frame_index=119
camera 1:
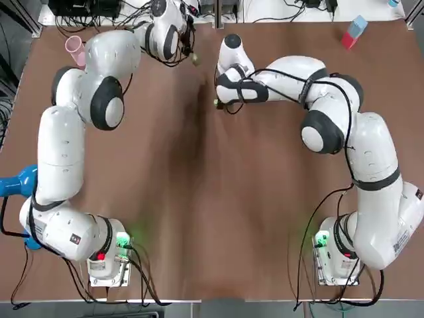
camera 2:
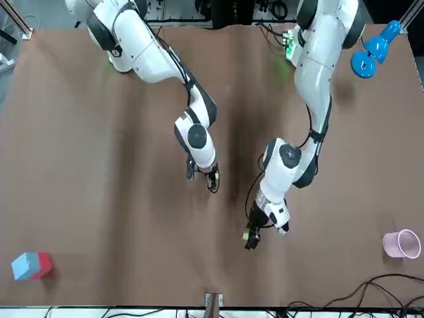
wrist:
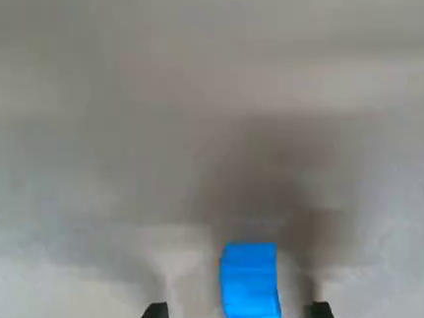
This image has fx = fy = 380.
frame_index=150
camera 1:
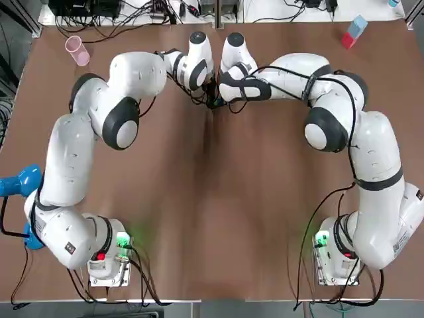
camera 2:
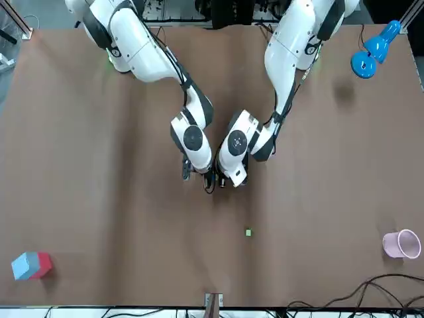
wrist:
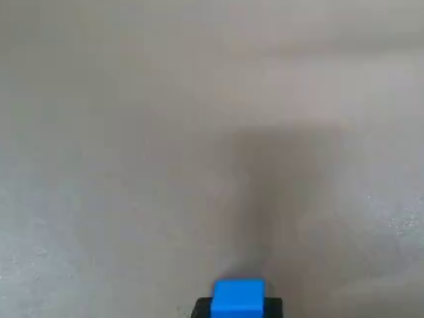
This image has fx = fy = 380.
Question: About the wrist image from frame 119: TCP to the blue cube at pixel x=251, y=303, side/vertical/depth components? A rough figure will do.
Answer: Right 0 cm, then up 2 cm, then back 3 cm

